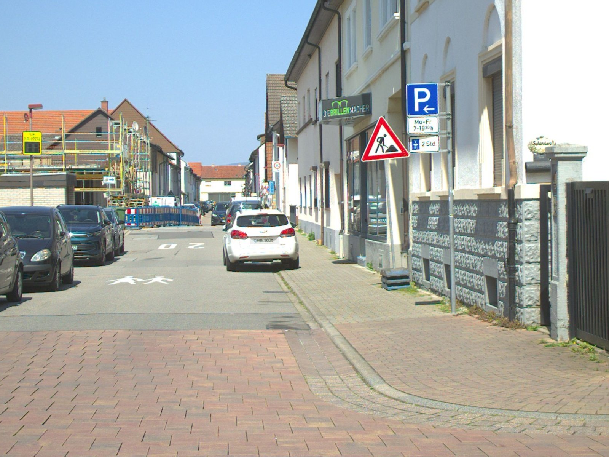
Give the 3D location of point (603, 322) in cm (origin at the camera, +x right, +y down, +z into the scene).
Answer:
(275, 86, 1207)

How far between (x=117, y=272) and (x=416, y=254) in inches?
349

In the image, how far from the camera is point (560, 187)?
14.2 meters

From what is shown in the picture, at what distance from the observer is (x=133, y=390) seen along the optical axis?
1095 centimetres

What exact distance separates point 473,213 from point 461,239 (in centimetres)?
111

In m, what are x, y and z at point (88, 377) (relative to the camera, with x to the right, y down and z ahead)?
(-1.97, 1.35, 11.85)

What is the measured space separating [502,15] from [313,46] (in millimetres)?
32148

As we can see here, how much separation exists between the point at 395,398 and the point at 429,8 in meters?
12.0

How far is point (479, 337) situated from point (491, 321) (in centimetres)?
189

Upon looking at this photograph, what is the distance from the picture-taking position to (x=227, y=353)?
1384 centimetres

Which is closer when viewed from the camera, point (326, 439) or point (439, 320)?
point (326, 439)

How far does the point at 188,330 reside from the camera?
54.6ft

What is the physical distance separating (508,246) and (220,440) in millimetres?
7766

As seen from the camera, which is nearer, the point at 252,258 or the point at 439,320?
the point at 439,320

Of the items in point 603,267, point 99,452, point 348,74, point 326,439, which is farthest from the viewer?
point 348,74

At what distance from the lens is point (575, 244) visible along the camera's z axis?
41.9 feet

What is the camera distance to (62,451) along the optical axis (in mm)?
8007

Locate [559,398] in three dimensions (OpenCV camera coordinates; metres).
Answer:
(1.91, 1.27, 9.80)

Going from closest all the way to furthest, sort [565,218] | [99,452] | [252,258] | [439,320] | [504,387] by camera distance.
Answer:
1. [99,452]
2. [504,387]
3. [565,218]
4. [439,320]
5. [252,258]

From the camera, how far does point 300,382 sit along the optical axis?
11546mm

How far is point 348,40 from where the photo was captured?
127 ft

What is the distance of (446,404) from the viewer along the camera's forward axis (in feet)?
32.6

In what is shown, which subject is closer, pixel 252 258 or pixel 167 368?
pixel 167 368
